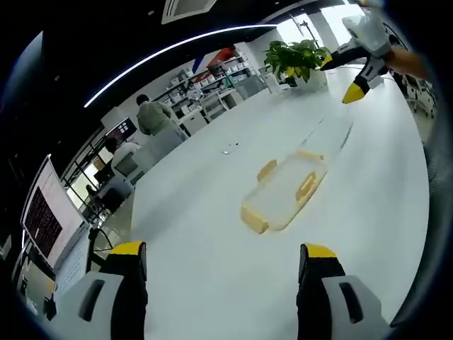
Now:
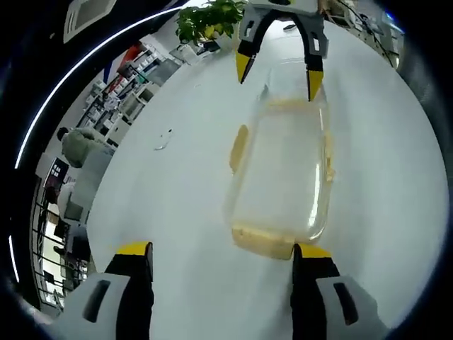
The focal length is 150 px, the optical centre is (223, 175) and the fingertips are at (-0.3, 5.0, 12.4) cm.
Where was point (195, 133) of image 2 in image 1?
[251, 152]
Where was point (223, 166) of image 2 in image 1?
[256, 177]
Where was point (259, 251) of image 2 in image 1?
[250, 225]
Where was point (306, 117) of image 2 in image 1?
[314, 168]
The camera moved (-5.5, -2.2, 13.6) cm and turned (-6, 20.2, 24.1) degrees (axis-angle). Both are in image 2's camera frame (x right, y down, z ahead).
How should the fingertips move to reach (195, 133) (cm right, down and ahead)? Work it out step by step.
Same point in image 1: (251, 152)
Lens distortion: too large to triangulate
Depth by eye: about 29.2 cm
Right of the camera: about -5.8 cm
Down from the camera: about -8.5 cm
Offset = (right, down, depth) - fingertips = (-5.8, -8.5, 29.2) - (-0.3, 5.0, 12.4) = (-5.5, -13.5, 16.8) cm
Is that point where the fingertips would close? no
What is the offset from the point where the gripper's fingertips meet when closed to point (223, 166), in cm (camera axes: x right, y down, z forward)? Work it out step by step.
Same point in image 1: (256, 177)
Lens distortion: small
With the camera's turn undone = (256, 177) rotated by (6, -20.2, -24.1) degrees = (199, 159)
Parallax in x = 199 - 223 = -24 px
Pixels from centre = 199 - 223 = -24 px
Depth = (focal length * move right - pixels from centre * move ahead) / parallax = (150 * (-5.5) - (-24) * 13.6) / (-24) = (-825 - (-326.4)) / (-24) = -498.6 / (-24) = 20.8 cm
Right of the camera = (x - centre x) * depth / focal length = (223 - 223) * 20.8 / 150 = 0.0 cm
Down from the camera = (y - centre y) * depth / focal length = (166 - 175) * 20.8 / 150 = -1.2 cm
Offset = (right, down, depth) - fingertips = (0.0, -1.2, 20.8) - (-0.3, 5.0, 12.4) = (0.3, -6.2, 8.4) cm
Is that point where the fingertips would close? no
